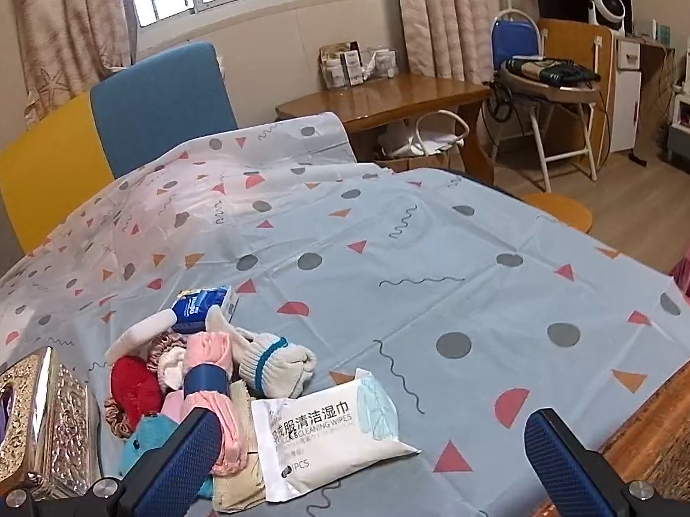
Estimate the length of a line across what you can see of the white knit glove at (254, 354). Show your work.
Real size ≈ 4.4 cm
Endpoints: (243, 379), (265, 332)
Size in the image = √((265 − 243)² + (379 − 332)²) = 52 px
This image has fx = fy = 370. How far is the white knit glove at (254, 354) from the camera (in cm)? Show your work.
Distance = focal length × real size ÷ size in the image = 370 × 4.4 ÷ 52 = 31.3 cm
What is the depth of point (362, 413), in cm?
25.0
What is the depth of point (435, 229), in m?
0.463
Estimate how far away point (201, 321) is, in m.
0.383
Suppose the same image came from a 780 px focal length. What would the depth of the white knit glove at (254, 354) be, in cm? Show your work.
Distance = focal length × real size ÷ size in the image = 780 × 4.4 ÷ 52 = 66.0 cm
